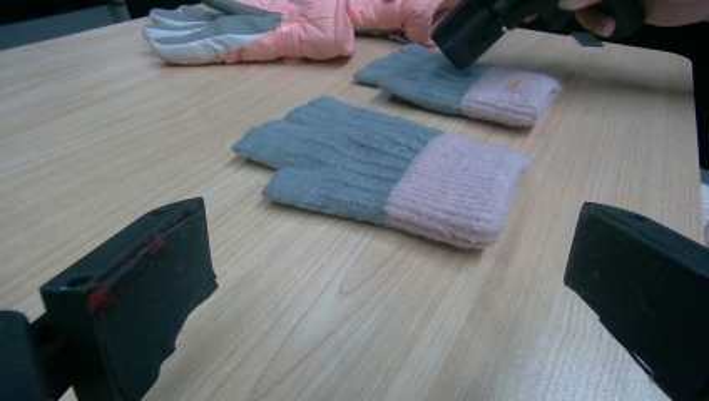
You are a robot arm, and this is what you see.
Work out how far point <681, 224> is from the camera's viewpoint.
Approx. 0.182 meters
In terms of depth, which comes first from the camera: point <572, 343> or point <540, 117>?
Point <572, 343>
What is the depth value of point <499, 309>?
Approx. 0.144 meters
Please tell me the depth of point <378, 224> as seen from the camera.
Approx. 0.181 meters
Give me the range from the camera to point <522, 209>.
Approx. 0.190 meters
